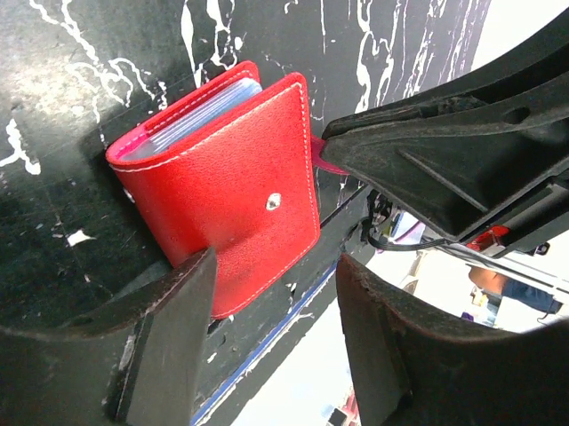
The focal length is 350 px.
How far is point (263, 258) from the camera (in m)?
0.17
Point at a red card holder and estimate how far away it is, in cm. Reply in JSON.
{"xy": [229, 188], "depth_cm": 13.4}
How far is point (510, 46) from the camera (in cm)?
51.3
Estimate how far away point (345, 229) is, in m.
0.34
